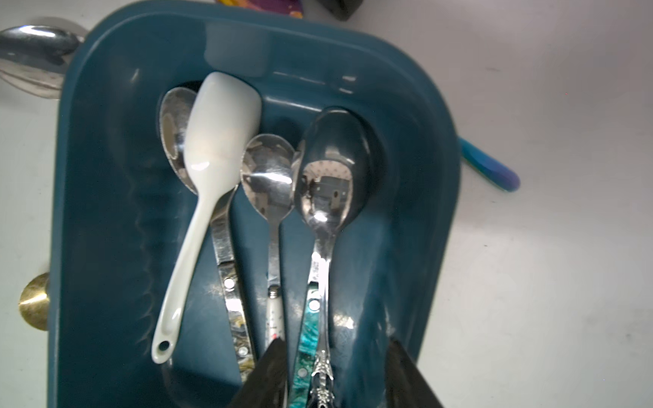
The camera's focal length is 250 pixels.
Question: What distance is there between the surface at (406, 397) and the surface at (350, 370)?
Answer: 12.0 centimetres

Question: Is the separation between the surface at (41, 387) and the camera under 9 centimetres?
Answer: nope

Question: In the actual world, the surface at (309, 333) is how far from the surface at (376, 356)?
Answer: 4.2 centimetres

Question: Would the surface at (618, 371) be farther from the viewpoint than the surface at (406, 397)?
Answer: yep

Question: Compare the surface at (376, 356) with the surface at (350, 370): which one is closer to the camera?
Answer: the surface at (376, 356)

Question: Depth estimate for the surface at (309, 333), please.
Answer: 15.9 centimetres

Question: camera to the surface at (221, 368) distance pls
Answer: 18.1 centimetres

